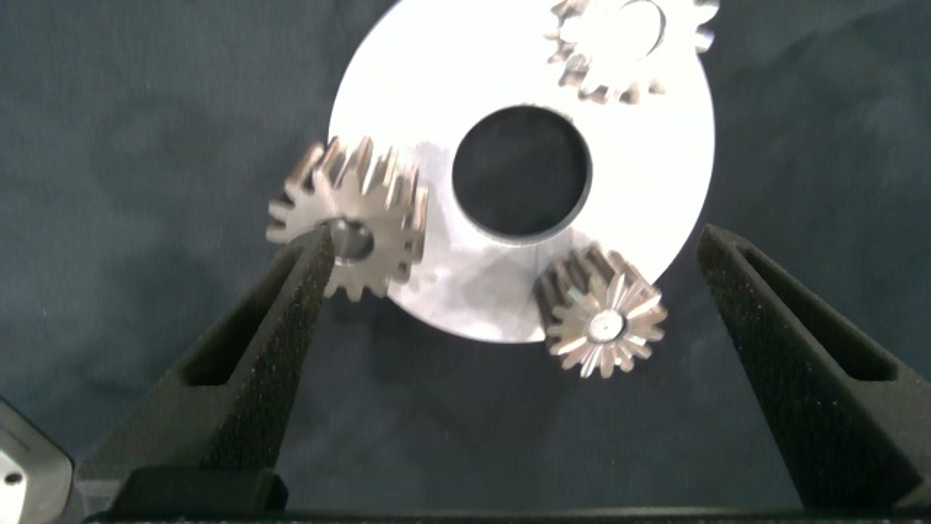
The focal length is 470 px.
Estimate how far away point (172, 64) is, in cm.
16.0
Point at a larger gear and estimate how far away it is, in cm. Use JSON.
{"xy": [626, 38], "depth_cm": 12.8}
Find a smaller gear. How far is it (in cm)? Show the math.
Pixel: (602, 312)
Opposite edges: (586, 249), (617, 365)
Size in pixels = √((617 − 586)² + (365 − 249)²) = 120 px
True size ≈ 4.5 cm
Distance from the camera = focal length × true size / size in pixels = 470 × 4.5 / 120 = 17.6 cm
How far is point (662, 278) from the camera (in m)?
0.197
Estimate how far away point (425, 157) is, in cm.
16.9
